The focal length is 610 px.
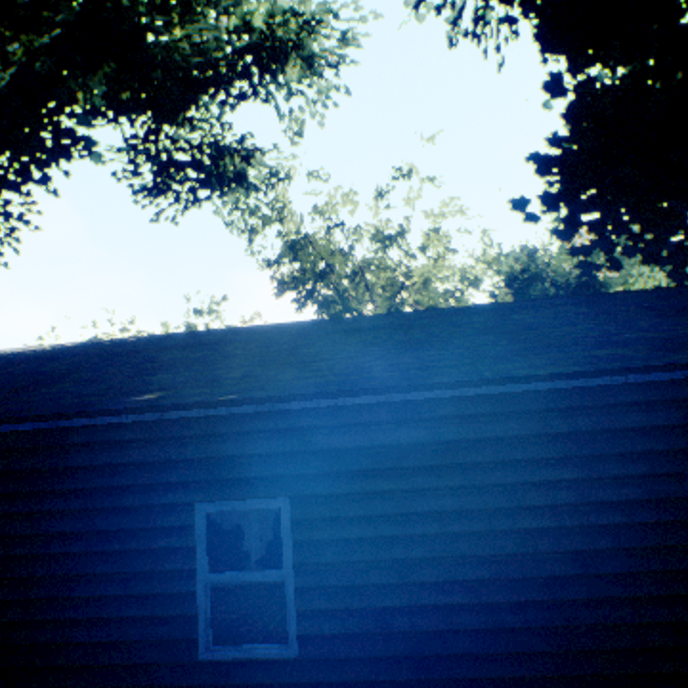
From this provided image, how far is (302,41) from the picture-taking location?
28.4 meters

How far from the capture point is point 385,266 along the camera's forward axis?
30787 mm

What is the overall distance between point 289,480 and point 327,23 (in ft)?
91.1

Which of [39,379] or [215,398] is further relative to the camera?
[39,379]

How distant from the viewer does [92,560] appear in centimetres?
646

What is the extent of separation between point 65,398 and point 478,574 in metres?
4.55

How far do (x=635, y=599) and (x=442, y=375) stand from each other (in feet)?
9.76

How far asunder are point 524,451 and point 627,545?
1.31 meters

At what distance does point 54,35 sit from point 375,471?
17.7m

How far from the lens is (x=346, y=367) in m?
6.32

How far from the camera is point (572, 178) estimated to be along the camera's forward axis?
36.5 ft

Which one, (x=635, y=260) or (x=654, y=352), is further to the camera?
(x=635, y=260)

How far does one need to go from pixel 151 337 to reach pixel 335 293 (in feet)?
71.2

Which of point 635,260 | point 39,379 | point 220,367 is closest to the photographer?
point 220,367

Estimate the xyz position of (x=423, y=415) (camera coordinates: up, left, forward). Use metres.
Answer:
(-0.77, -0.83, 6.45)

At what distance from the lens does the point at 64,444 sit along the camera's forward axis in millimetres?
6758

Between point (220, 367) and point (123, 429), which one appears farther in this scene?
point (220, 367)

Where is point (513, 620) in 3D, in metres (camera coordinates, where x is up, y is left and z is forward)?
(-2.74, -1.66, 5.96)

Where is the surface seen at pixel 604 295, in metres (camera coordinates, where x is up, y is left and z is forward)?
(0.86, -4.73, 11.34)

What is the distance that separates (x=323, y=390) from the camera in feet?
17.3

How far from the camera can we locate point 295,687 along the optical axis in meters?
6.02

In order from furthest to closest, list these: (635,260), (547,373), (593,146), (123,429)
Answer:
(635,260) → (593,146) → (123,429) → (547,373)

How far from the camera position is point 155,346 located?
10.3 meters
